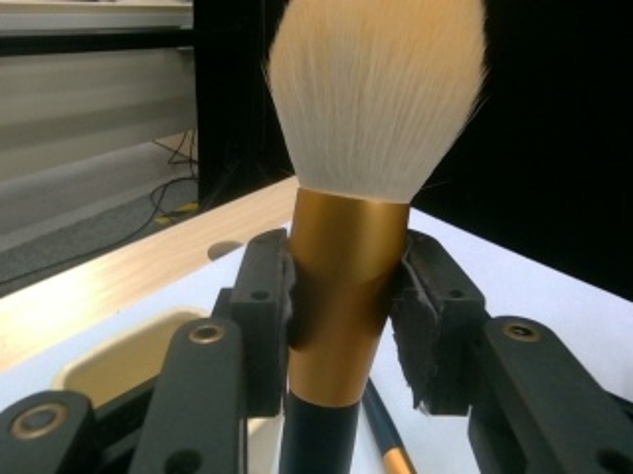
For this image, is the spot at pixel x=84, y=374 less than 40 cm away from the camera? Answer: Yep
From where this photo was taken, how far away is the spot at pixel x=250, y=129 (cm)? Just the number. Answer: 138
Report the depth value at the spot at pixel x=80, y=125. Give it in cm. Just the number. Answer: 139
